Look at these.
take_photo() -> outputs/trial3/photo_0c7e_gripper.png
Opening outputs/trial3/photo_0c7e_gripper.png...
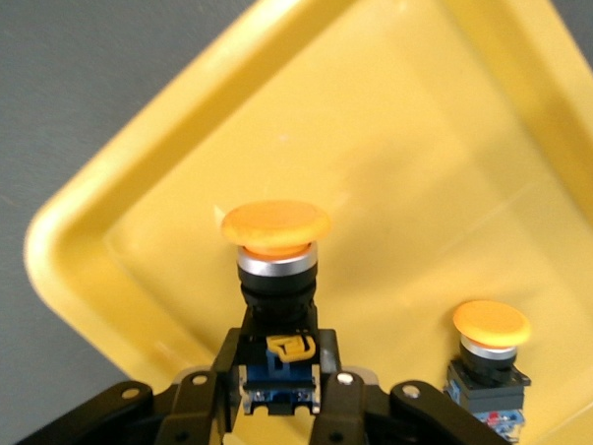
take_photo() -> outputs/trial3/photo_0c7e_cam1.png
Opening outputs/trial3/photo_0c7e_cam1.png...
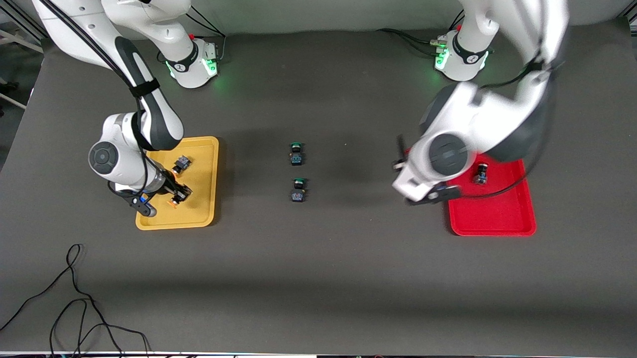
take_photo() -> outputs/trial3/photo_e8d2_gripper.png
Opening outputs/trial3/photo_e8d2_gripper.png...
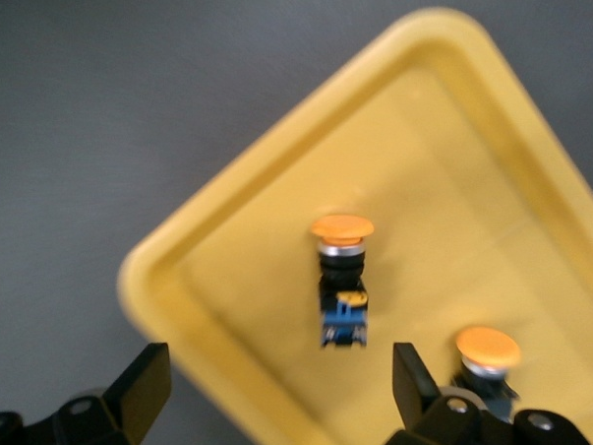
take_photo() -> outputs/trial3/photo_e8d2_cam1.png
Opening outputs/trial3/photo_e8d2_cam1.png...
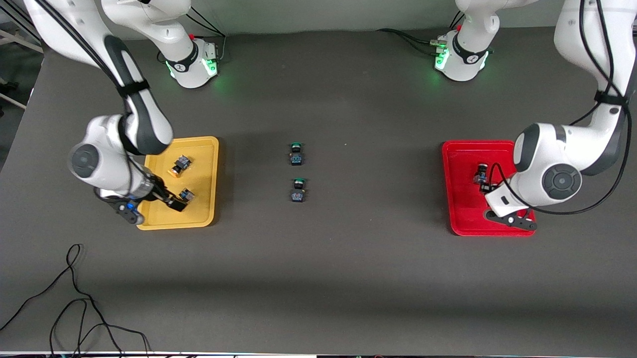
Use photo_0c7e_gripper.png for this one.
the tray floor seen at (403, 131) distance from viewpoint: 197 mm
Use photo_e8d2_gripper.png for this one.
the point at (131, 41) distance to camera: 229 mm
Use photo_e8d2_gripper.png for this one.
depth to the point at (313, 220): 252 mm
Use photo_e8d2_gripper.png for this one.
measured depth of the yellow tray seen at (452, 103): 233 mm
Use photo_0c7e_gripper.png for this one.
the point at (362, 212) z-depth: 208 mm
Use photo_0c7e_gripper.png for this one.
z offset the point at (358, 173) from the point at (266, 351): 69 mm
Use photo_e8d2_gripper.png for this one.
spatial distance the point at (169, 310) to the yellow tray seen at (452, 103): 222 mm
